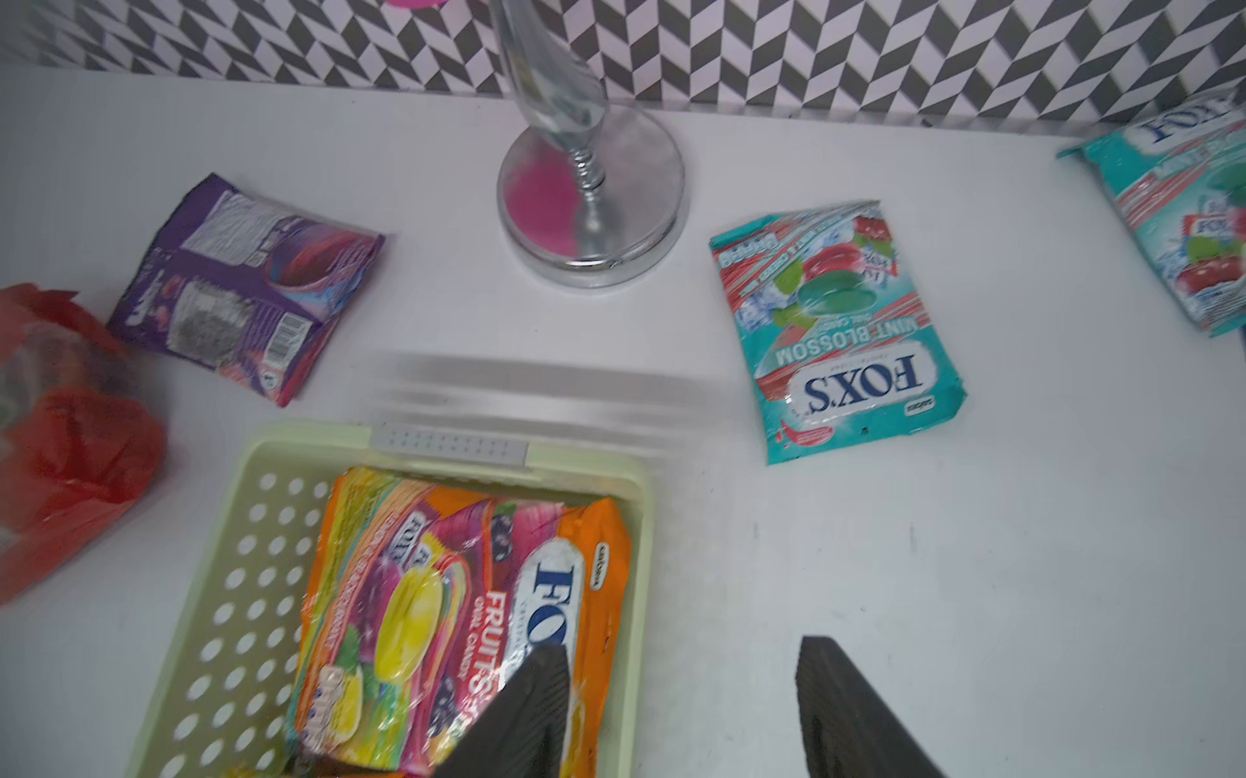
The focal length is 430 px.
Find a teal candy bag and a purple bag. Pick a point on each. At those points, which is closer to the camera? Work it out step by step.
Teal candy bag: pixel (854, 374), depth ≈ 28.4 cm
Purple bag: pixel (248, 279), depth ≈ 32.4 cm
Compare the depths: 28.4 < 32.4
Closer: teal candy bag
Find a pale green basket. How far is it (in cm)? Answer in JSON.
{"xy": [214, 722], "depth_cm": 21.4}
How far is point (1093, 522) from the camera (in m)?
0.268
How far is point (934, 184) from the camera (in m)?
0.343
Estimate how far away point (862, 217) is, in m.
0.329
